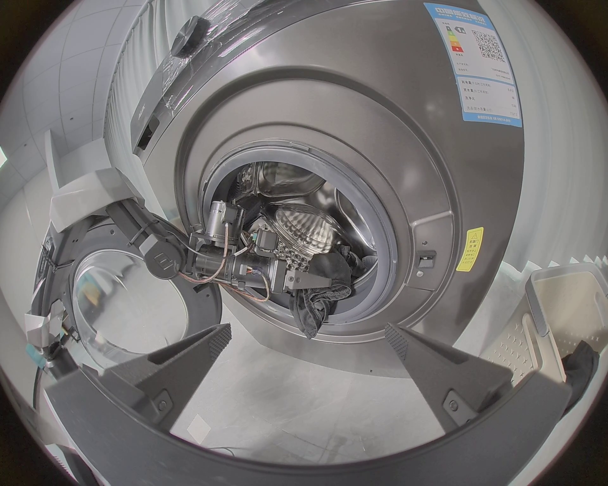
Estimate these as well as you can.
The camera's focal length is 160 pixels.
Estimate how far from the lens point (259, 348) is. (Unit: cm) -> 57 cm
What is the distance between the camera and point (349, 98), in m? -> 0.10 m
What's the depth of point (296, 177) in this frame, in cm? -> 46 cm
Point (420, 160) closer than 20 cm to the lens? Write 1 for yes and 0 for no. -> 1
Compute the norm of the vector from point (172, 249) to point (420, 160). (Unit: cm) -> 29 cm
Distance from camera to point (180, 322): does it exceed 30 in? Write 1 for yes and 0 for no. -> 0
